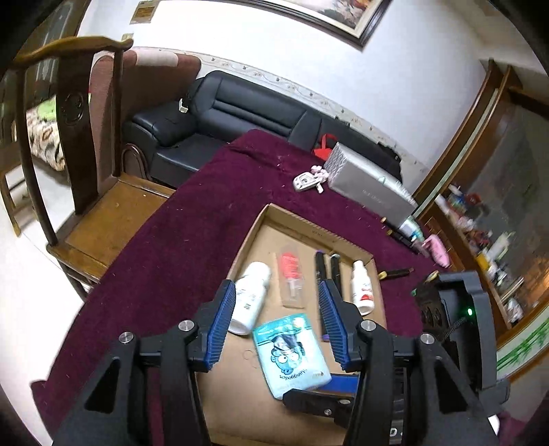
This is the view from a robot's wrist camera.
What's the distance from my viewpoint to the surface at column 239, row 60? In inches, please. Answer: 48.0
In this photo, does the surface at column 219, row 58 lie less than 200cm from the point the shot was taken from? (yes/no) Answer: Yes.
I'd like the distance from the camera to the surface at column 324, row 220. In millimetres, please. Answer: 416
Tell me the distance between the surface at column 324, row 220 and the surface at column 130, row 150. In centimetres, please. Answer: 116.4
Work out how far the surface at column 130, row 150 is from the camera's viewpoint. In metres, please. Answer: 0.942
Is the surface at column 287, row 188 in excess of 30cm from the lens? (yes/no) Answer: Yes.
